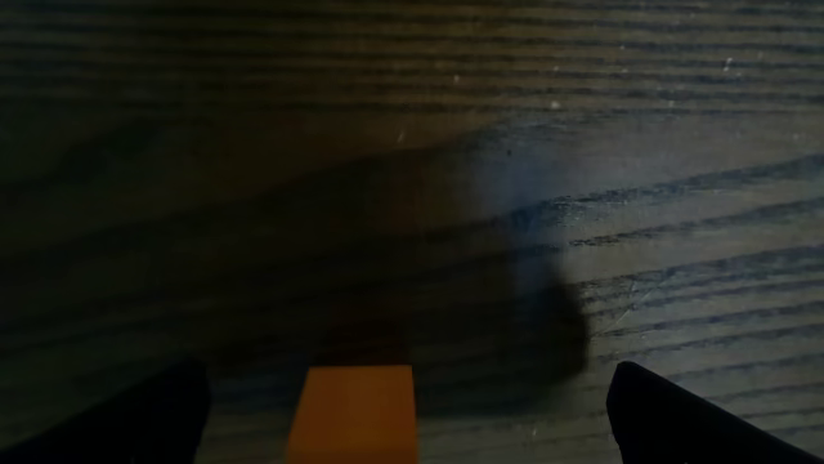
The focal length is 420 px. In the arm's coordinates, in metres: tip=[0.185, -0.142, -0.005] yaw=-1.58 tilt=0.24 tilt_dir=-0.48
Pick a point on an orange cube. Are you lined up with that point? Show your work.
Orange cube: pixel (355, 415)
Going straight down, the gripper lands at: (403, 387)
Gap right in the image ≈ -0.011 m
Gap up in the image ≈ 0.000 m
Image right, in the arm's axes = (cos(yaw), sin(yaw)) = (cos(-1.58), sin(-1.58)) = (-0.009, -1.000)
Image up, in the arm's axes = (-sin(yaw), cos(yaw)) = (1.000, -0.009)
Move = gap right * image right + gap up * image up = -0.011 * (-0.009, -1.000) + 0.000 * (1.000, -0.009) = (0.000, 0.011) m
Target = tip + move = (0.185, -0.142) + (0.000, 0.011) = (0.185, -0.131) m
Length of the move = sqrt(0.000^2 + 0.011^2) = 0.011 m
Lined up (within 0.02 m)? 0.011 < 0.02, so yes
